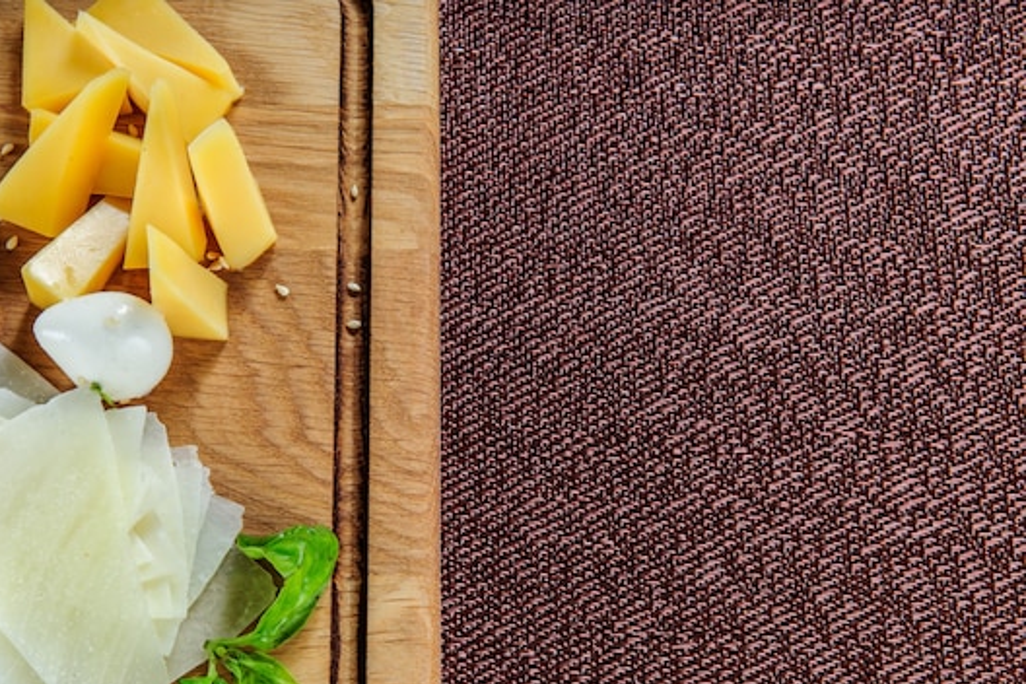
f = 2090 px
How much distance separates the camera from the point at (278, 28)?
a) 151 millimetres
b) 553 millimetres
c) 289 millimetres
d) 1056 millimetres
b)
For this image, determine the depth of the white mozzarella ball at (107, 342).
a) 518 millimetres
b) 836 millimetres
a)
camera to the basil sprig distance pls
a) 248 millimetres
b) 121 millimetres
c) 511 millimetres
c)
